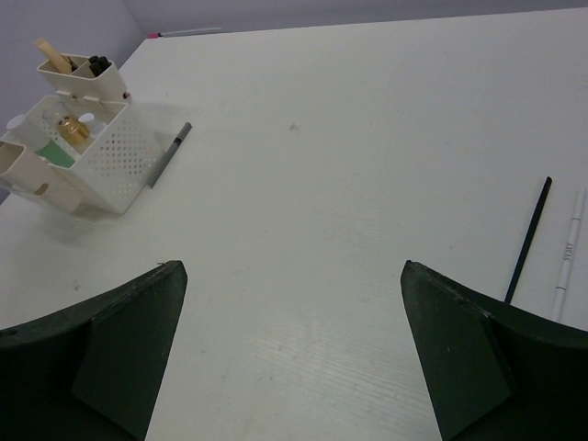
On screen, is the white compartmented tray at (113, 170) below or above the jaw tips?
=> above
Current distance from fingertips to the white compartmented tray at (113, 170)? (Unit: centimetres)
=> 41.5 centimetres
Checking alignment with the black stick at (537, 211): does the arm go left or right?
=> right
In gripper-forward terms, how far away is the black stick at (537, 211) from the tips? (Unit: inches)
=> 5.8 inches
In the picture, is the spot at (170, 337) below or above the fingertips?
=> below
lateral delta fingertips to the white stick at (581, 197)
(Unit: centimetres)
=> 27.3 centimetres to the right
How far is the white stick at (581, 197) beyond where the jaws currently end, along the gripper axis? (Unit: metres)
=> 0.157 metres
